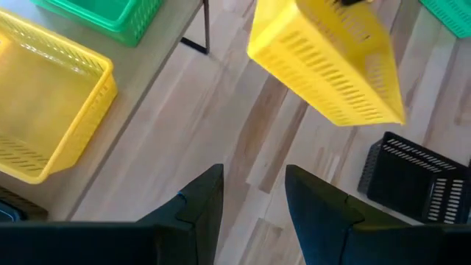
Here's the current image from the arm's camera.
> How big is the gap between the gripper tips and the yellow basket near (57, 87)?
Approx. 0.253 meters.
